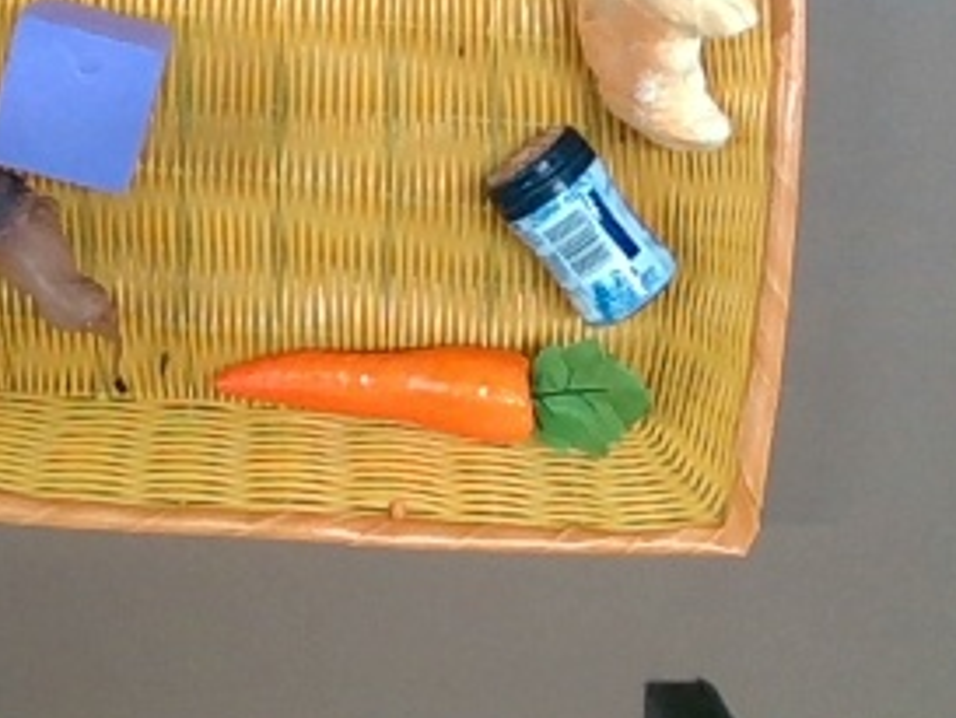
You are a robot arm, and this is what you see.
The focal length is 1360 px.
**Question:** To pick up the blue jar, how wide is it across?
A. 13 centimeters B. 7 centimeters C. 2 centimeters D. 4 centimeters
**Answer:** D. 4 centimeters

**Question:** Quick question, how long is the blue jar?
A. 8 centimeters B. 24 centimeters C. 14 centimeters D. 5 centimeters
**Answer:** A. 8 centimeters

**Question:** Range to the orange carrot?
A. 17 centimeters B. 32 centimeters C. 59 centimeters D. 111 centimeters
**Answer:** C. 59 centimeters

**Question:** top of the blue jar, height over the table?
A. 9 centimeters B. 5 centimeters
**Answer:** B. 5 centimeters

